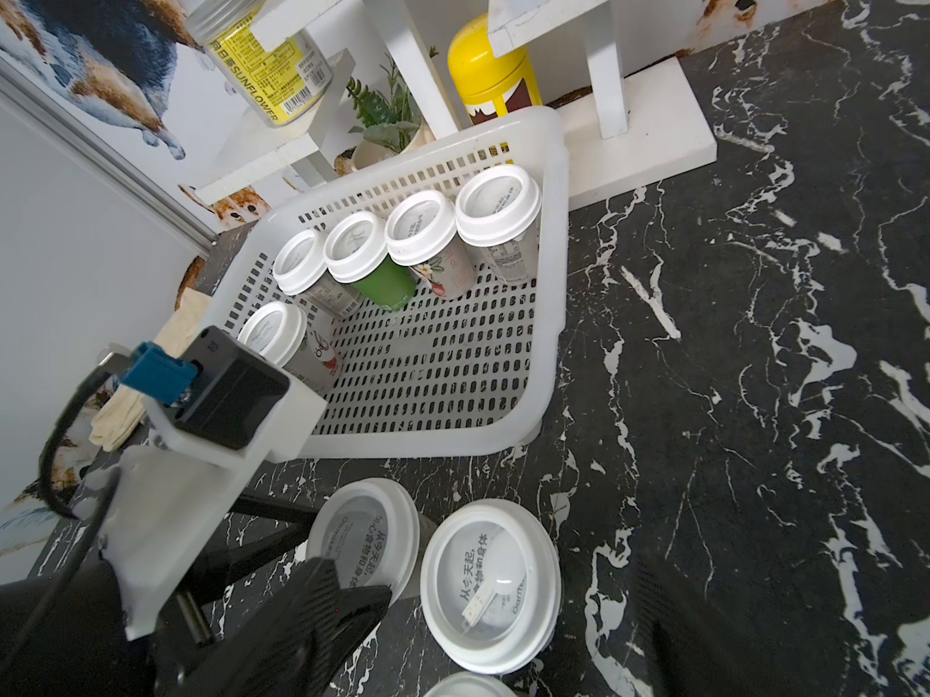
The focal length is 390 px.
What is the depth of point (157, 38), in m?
0.524
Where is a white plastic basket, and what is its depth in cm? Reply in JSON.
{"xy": [446, 383], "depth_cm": 35.0}
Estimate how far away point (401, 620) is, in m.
0.273
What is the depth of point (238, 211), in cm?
76.5
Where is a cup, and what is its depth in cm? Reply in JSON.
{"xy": [426, 248], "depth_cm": 32.8}
